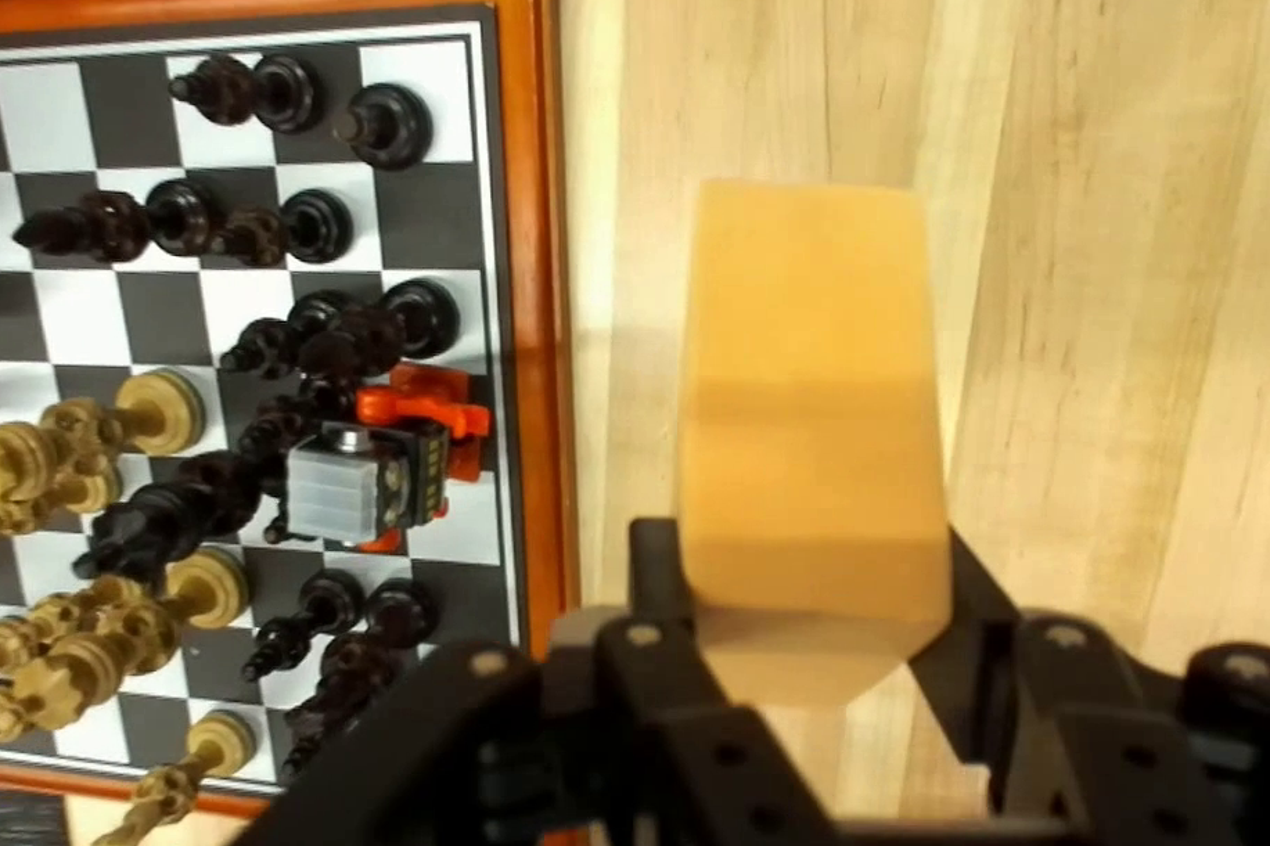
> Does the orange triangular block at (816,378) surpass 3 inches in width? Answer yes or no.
No.
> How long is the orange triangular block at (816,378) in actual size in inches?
3.4
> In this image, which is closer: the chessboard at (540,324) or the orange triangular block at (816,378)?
orange triangular block
